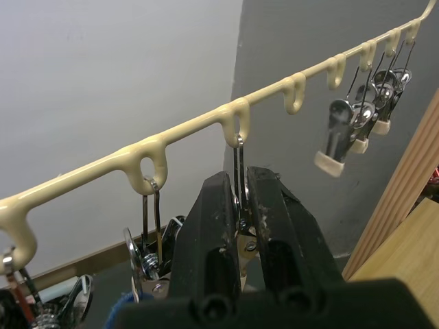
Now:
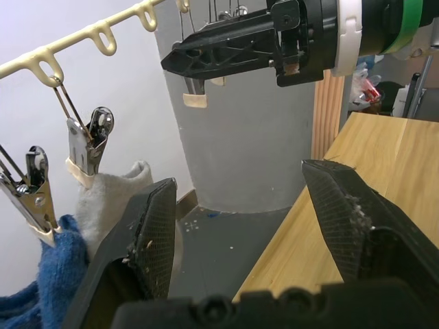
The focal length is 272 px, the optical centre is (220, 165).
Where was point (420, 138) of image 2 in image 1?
out of view
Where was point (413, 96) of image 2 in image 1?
out of view
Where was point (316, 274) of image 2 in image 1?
out of view
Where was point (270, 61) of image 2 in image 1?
moved
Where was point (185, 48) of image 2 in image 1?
moved
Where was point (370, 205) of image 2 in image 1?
on the gripper
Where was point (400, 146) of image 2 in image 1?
out of view
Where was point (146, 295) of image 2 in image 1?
on the gripper
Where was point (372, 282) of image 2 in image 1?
on the gripper
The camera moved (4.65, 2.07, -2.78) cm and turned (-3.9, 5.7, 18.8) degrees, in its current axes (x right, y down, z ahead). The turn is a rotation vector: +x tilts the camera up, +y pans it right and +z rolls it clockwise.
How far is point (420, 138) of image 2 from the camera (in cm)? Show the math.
In image 1: out of view, so can't triangulate
Depth by eye ≈ 45.1 cm
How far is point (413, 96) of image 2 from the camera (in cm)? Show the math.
In image 1: out of view, so can't triangulate
Depth by eye ≈ 102.4 cm
